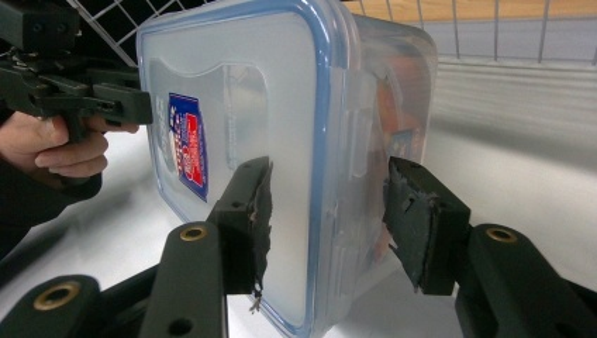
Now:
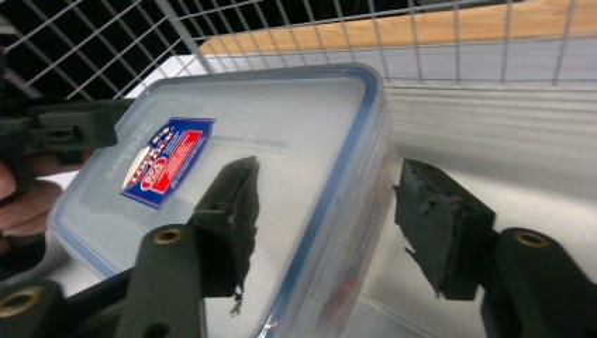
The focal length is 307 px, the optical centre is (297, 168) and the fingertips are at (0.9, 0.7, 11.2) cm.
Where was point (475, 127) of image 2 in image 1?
[552, 109]
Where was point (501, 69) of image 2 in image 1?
[592, 49]
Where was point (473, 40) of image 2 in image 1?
[565, 16]
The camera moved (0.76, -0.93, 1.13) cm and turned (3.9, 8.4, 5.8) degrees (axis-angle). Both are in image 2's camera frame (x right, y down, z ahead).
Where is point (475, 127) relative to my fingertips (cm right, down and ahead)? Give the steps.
Match in image 1: (552, 109)
Lens distortion: small
Corrected for the turn = (552, 109) rotated by (-3.9, -8.4, -5.8) degrees = (476, 115)
Shift in y = 115 - 127 = -12 px
Pixels from centre = 115 - 168 = -53 px
Depth = (focal length * move down - pixels from centre * move ahead) / shift = (307 * (-0.93) - (-53) * 1.13) / (-12) = (-285.51 - (-59.89)) / (-12) = -225.62 / (-12) = 18.8 cm
Right of the camera = (x - centre x) * depth / focal length = (475 - 297) * 18.8 / 307 = 10.9 cm
Down from the camera = (y - centre y) * depth / focal length = (127 - 168) * 18.8 / 307 = -2.5 cm
From the fingertips = (right, down, depth) - fingertips = (10.9, -2.5, 18.8) - (0.9, 0.7, 11.2) = (10.0, -3.2, 7.6) cm
Between the fingers? no
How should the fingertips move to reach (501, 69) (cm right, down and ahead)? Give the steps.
Match in image 1: (592, 49)
Lens distortion: small
Corrected for the turn = (592, 49) rotated by (-3.9, -8.4, -5.8) degrees = (500, 61)
Shift in y = 61 - 69 = -8 px, too small to triangulate
Estimated depth ~ 21.1 cm
Right of the camera ~ 14.2 cm
Down from the camera ~ -6.9 cm
From the fingertips = (right, down, depth) - fingertips = (14.2, -6.9, 21.1) - (0.9, 0.7, 11.2) = (13.3, -7.6, 9.9) cm
Between the fingers? no
